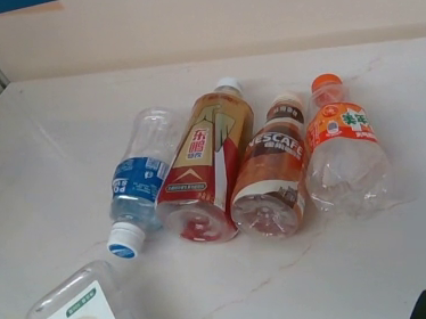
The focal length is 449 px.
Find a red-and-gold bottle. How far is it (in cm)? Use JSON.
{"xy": [203, 159], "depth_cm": 38.7}
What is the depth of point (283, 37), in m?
0.551
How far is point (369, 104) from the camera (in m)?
0.442
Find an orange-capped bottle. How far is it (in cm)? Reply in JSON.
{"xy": [342, 148], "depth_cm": 34.6}
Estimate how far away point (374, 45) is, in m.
0.497
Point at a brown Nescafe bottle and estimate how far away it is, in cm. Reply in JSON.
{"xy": [271, 167], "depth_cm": 35.7}
